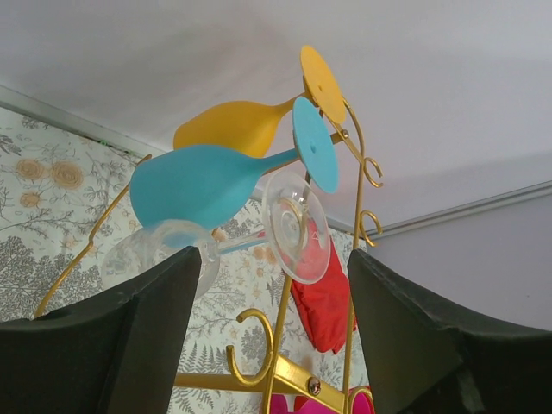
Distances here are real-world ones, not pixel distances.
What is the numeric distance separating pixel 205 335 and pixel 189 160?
1.141ft

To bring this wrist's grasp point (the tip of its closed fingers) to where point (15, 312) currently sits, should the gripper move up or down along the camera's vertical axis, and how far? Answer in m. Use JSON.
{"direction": "down", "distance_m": 0.091}

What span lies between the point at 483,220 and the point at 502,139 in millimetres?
376

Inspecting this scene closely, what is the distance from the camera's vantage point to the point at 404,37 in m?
0.388

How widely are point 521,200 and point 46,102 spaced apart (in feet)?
3.483

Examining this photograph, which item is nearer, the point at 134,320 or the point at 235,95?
the point at 134,320

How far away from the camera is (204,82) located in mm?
434

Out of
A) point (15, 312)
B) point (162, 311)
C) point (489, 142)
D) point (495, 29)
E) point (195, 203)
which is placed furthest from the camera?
point (489, 142)

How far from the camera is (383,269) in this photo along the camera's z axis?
0.113m

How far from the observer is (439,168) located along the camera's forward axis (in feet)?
2.391

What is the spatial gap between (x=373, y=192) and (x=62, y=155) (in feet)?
2.128

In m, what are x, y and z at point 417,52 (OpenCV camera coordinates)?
(0.173, -0.198, 0.411)

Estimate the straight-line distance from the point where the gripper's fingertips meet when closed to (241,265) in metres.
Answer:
0.499

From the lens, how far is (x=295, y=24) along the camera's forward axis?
36.2 cm

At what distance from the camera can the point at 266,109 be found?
13.02 inches

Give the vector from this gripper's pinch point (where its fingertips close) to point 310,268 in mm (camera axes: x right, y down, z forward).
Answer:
(24, 16, 53)

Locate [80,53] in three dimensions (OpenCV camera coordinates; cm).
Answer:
(-22.3, -18.0, 37.5)

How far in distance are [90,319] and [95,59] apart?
0.412 m

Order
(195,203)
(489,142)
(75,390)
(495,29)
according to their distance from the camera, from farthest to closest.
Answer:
(489,142) > (495,29) > (195,203) > (75,390)

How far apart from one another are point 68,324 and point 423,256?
3.535ft

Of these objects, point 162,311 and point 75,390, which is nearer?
point 75,390

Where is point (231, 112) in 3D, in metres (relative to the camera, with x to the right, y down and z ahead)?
(-0.046, -0.099, 0.334)

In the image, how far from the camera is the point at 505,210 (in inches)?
35.63

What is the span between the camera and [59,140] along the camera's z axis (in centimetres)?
44.6

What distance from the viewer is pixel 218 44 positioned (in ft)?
1.246

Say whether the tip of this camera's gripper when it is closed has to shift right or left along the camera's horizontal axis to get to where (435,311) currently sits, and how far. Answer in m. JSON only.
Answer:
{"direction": "right", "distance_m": 0.041}

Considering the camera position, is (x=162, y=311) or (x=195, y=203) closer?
(x=162, y=311)
